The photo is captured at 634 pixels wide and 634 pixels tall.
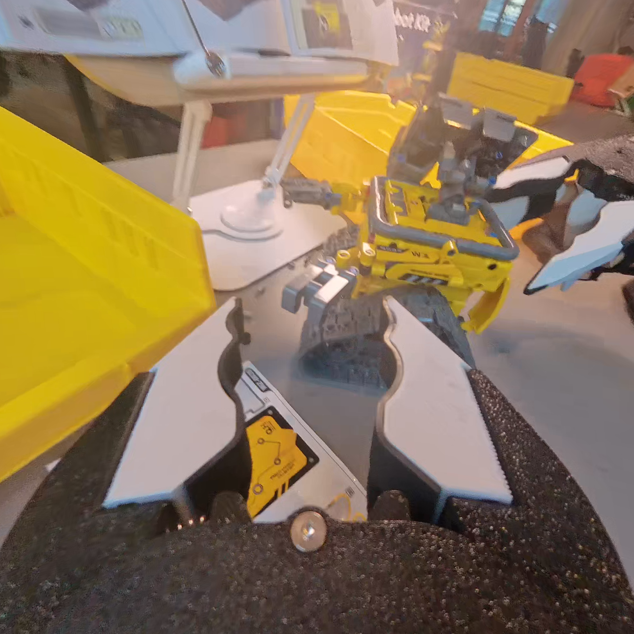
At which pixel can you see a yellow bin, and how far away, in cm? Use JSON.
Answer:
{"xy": [65, 281], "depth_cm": 26.8}

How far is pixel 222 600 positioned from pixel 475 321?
24.3cm

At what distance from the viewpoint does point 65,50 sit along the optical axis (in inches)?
6.17

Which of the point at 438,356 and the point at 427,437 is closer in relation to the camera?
the point at 427,437

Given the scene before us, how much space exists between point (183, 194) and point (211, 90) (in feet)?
0.375

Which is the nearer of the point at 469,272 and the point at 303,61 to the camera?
the point at 469,272

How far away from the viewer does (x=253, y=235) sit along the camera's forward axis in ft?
1.182

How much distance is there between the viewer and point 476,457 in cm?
6.7

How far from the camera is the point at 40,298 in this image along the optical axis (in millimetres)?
250

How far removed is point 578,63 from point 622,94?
1.936 metres

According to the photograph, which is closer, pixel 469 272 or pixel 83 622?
pixel 83 622

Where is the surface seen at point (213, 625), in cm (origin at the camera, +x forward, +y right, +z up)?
(4.0, -1.4, -4.2)

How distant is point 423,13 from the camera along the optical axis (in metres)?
0.575

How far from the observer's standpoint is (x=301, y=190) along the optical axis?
0.239 metres

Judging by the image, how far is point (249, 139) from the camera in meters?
2.142

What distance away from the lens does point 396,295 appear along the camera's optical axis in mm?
203

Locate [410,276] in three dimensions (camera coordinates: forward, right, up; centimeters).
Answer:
(19.8, 5.8, 2.4)

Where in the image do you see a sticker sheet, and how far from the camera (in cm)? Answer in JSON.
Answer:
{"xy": [280, 456], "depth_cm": 19.3}

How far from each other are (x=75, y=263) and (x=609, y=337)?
54.3cm

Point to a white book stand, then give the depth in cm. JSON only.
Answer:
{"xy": [251, 240], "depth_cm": 35.8}
